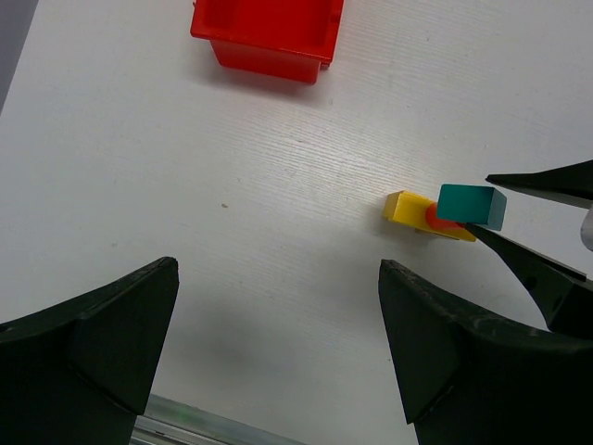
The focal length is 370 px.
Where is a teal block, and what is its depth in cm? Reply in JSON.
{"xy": [474, 204], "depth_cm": 24.1}
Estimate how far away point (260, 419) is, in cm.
37.2
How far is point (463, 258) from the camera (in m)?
0.374
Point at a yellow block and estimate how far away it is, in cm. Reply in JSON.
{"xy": [406, 208], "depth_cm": 31.1}
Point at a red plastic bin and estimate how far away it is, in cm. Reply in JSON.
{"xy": [301, 50], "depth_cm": 29.6}
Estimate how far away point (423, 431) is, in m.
0.098
